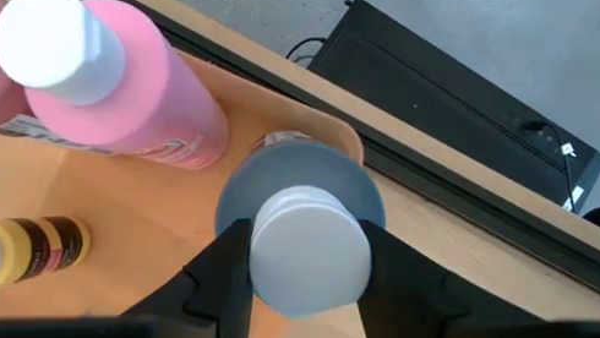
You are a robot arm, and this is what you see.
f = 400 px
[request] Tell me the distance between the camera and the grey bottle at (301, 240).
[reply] 8.9 centimeters
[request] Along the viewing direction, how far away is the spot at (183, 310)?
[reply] 5.9 centimeters
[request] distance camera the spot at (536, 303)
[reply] 25.7 centimeters
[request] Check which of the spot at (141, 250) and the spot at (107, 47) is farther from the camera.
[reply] the spot at (141, 250)
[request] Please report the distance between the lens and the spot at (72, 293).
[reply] 25.0 centimeters
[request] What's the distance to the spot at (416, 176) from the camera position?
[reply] 24.9 centimeters
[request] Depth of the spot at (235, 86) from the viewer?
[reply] 23.8 centimeters
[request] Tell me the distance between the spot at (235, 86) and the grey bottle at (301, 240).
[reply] 16.7 centimeters
